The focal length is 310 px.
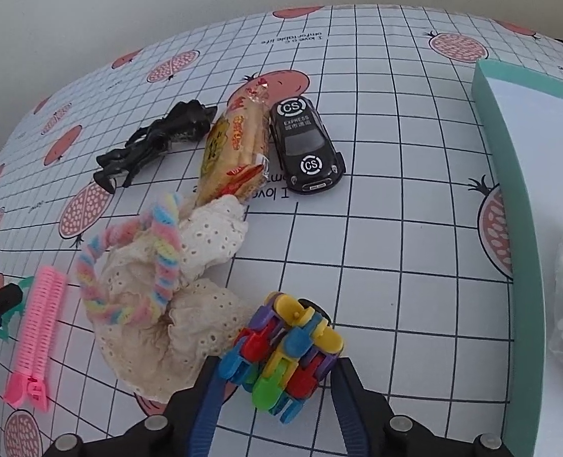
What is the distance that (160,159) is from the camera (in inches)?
9.24

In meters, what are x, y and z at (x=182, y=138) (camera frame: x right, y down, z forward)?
(-0.075, -0.071, 0.224)

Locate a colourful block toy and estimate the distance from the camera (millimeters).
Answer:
[284, 346], 103 millimeters

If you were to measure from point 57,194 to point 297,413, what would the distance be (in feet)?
1.027

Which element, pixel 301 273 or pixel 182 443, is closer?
pixel 182 443

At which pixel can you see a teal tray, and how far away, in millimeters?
[517, 210], 124 millimeters

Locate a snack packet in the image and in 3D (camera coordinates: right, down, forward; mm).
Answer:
[236, 154], at (-23, -38, 157)

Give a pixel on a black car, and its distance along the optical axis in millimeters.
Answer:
(305, 144), 169 millimeters

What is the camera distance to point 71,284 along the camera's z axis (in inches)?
7.71

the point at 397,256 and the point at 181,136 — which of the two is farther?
the point at 181,136

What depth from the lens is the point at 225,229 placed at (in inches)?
5.71

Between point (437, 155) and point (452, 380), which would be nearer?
point (452, 380)

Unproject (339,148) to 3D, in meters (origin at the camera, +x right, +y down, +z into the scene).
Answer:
(0.036, -0.052, 0.192)

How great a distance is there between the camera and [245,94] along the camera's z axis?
0.191 metres

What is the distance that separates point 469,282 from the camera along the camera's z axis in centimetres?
13.0

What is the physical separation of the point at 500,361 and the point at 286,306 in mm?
103

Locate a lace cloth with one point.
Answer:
(168,336)

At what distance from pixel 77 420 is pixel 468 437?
22.2cm

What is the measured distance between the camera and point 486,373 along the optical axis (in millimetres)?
106

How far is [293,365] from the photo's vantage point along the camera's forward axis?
0.103m

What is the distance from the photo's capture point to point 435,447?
0.057 m

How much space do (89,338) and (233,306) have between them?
117mm
